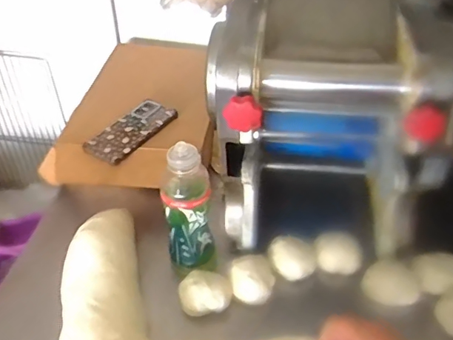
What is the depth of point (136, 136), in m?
0.854
